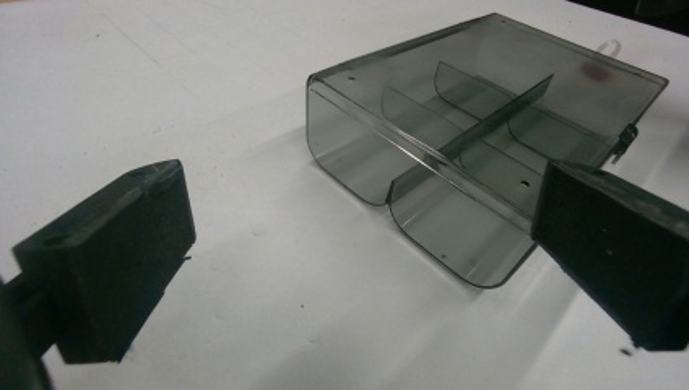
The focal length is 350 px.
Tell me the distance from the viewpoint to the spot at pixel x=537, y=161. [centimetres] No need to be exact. About 22cm.
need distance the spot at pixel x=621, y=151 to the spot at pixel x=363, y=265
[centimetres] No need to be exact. Around 13cm.
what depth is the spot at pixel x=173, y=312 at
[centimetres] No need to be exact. I'd estimate 13cm.
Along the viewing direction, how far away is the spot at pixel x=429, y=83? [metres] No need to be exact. Approximately 0.25m.
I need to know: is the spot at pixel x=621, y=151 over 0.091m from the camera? yes
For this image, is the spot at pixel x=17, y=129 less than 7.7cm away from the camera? no
